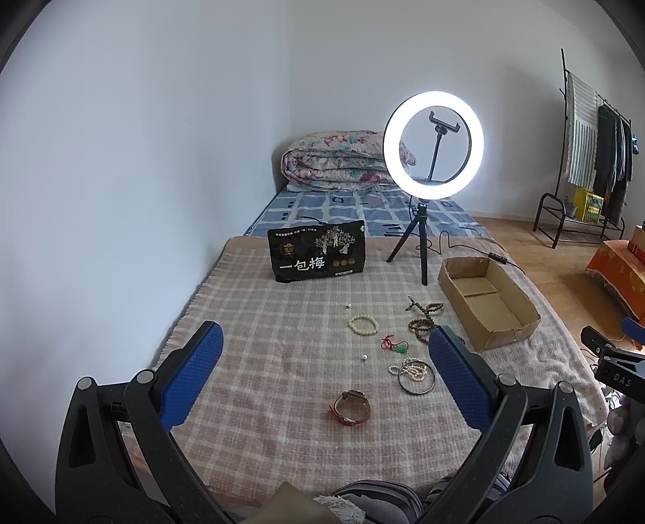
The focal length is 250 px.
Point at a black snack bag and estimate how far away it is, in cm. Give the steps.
Location: (317, 250)
Opposite edges: (270, 257), (365, 245)
Apparent size = sqrt((365 - 270)**2 + (257 - 245)**2) = 96 px
Actual size ~ 23.8 cm
Depth = focal length * actual size / apparent size = 250 * 23.8 / 96 = 62.0 cm
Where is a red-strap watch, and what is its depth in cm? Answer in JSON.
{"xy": [352, 408], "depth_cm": 33.6}
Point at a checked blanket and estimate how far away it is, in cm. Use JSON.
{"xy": [282, 363], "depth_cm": 41.5}
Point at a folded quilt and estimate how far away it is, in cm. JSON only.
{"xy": [335, 161], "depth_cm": 128.7}
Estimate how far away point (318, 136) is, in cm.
126.5
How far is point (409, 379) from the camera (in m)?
0.372
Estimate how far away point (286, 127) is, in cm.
153.4
